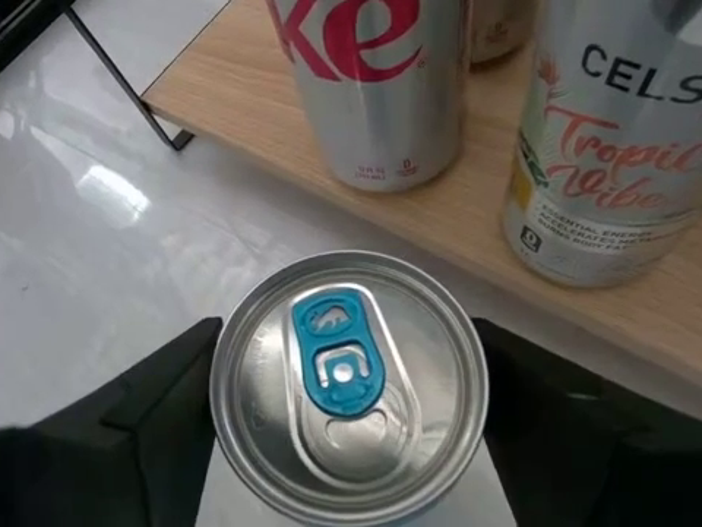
<question>Find the distance between point x=208, y=41 and the camera. Use m. Leave out the unit.</question>
<answer>0.274</answer>
<question>Check which of point x=332, y=325 and point x=638, y=368 is farther from the camera.</question>
<answer>point x=638, y=368</answer>
<question>Estimate the distance between the camera and point x=427, y=120. Use m. Leave out the unit.</question>
<answer>0.171</answer>
<question>Distance of point x=572, y=403 from the lens? Use m. Leave out the unit.</question>
<answer>0.070</answer>
<question>What's the range from the camera to point x=220, y=232? Use m. Leave out the unit.</question>
<answer>0.273</answer>
